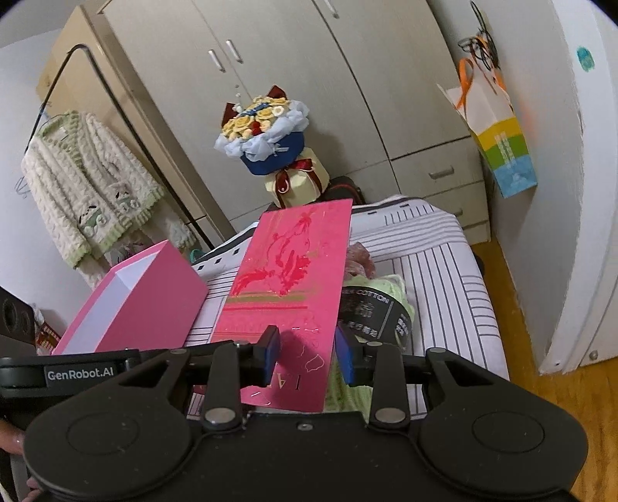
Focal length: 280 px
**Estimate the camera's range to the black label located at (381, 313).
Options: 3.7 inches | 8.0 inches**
8.0 inches

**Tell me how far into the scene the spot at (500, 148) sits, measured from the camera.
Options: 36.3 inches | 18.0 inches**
18.0 inches

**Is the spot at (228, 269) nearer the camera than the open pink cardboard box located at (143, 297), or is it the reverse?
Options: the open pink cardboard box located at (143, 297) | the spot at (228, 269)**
the open pink cardboard box located at (143, 297)

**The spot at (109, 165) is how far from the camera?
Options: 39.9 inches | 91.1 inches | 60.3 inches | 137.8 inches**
39.9 inches

